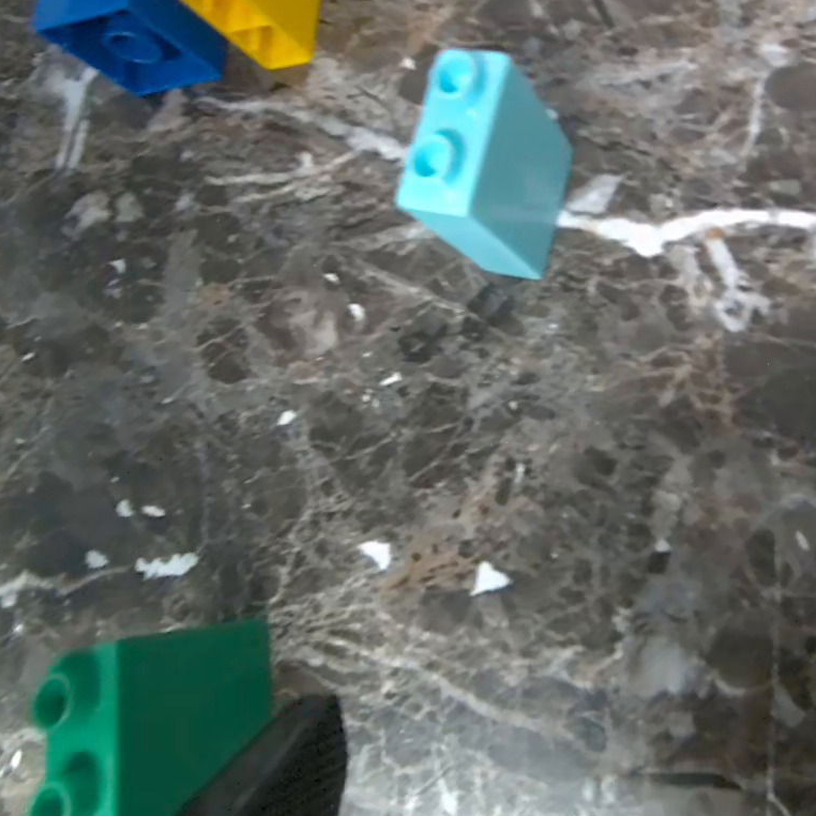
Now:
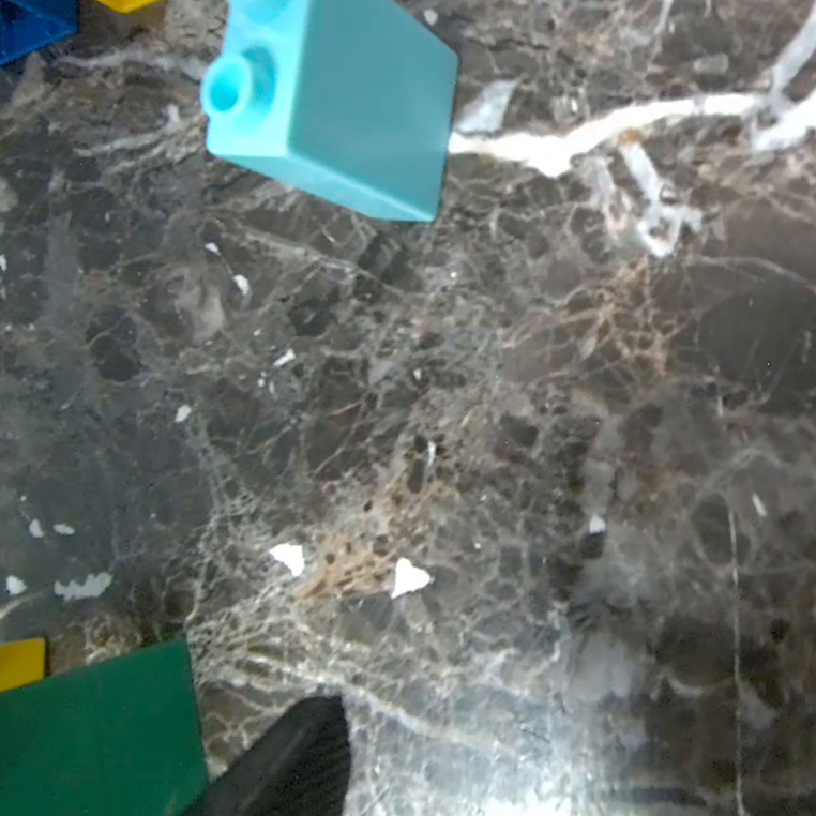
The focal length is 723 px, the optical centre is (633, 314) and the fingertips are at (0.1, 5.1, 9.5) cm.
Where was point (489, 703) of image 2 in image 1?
[554, 692]
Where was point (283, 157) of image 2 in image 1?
[462, 218]
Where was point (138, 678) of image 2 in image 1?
[216, 651]
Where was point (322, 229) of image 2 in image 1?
[437, 274]
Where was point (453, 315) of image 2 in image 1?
[550, 359]
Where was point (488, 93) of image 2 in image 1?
[596, 183]
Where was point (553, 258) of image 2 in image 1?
[641, 322]
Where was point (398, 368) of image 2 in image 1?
[496, 399]
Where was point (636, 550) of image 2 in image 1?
[694, 570]
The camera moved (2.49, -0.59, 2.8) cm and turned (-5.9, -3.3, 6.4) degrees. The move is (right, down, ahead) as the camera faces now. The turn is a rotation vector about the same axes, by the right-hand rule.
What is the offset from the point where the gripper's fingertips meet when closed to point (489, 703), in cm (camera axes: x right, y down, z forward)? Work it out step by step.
Same point in image 1: (554, 692)
Lens distortion: small
Corrected for the turn = (554, 692) rotated by (5.9, 3.3, -6.4) degrees = (635, 605)
Disparity in x = 635 - 489 = 146 px
Pixels from centre = 635 - 633 = 2 px
Depth = (focal length × move right - pixels from centre × move ahead) / disparity = (723 × 2.49 - 2 × 2.8) / 146 = (1800.27 - 5.6) / 146 = 1794.67 / 146 = 12.3 cm
Right of the camera ≈ -2.4 cm
Down from the camera ≈ 6.2 cm
Offset = (right, down, depth) - fingertips = (-2.4, 6.2, 12.3) - (0.1, 5.1, 9.5) = (-2.5, 1.1, 2.8) cm
Between the fingers? no
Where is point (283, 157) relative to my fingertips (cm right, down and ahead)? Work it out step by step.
Same point in image 1: (462, 218)
Lens distortion: small
Corrected for the turn = (462, 218) rotated by (5.9, 3.3, -6.4) degrees = (489, 160)
Disparity in x = 489 - 283 = 206 px
Pixels from centre = 489 - 633 = -144 px
Depth = (focal length × move right - pixels from centre × move ahead) / disparity = (723 × 2.49 - (-144) × 2.8) / 206 = (1800.27 - (-403.2)) / 206 = 2203.47 / 206 = 10.7 cm
Right of the camera = (x - centre x) × depth / focal length = (283 - 633) × 10.7 / 723 = -5.2 cm
Down from the camera = (y - centre y) × depth / focal length = (157 - 314) × 10.7 / 723 = -2.3 cm
Offset = (right, down, depth) - fingertips = (-5.2, -2.3, 10.7) - (0.1, 5.1, 9.5) = (-5.3, -7.4, 1.2) cm
Between the fingers? no
